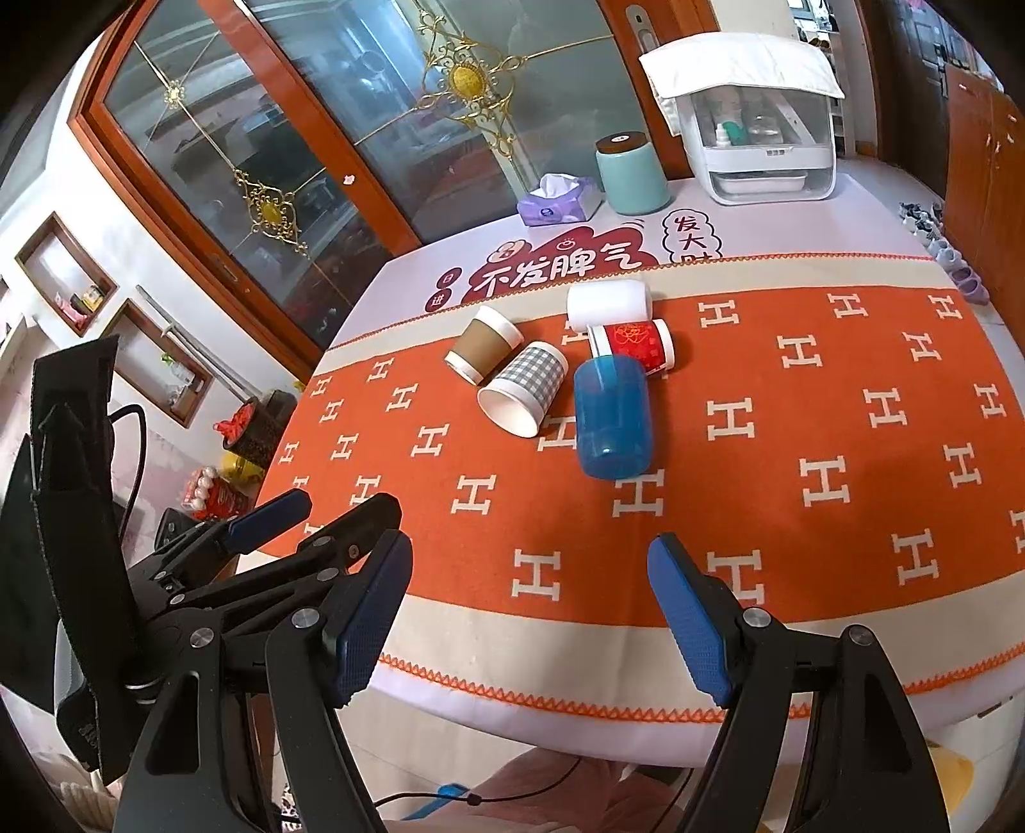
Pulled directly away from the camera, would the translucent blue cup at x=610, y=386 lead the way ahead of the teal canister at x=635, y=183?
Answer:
no
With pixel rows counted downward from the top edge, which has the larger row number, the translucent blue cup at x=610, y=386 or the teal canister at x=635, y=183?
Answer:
the translucent blue cup
